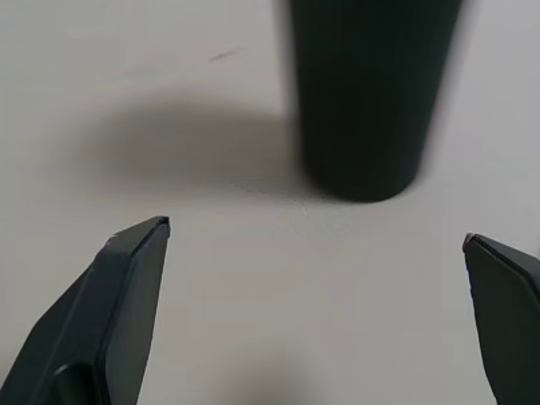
How far from the spot at pixel (226, 312) is the spot at pixel (449, 272), in centimeters?
9.4
Tell me the distance from the camera to the spot at pixel (26, 20). Measure in centimeters.
45.5
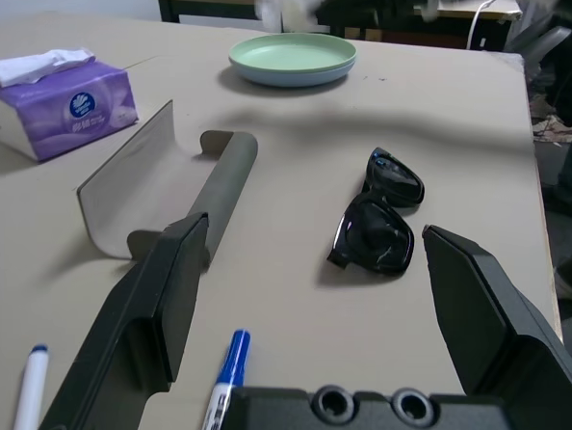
How far from the spot at pixel (324, 77) is the spot at pixel (472, 113), in centimeters?
19.5
Tell me the distance from the camera to the spot at pixel (266, 198). Measure in centimeters.
32.8
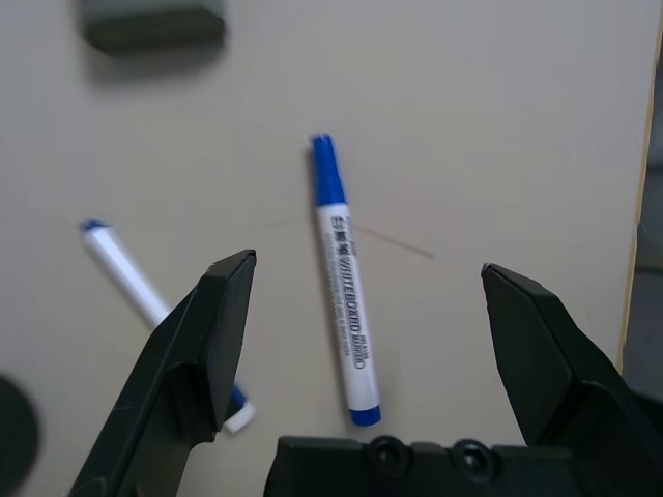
How far from the spot at pixel (9, 184) is the spot at pixel (23, 253), in centimeters?
3.2
Tell me the distance from the camera to the spot at pixel (19, 224). Measure in centimeters.
18.8
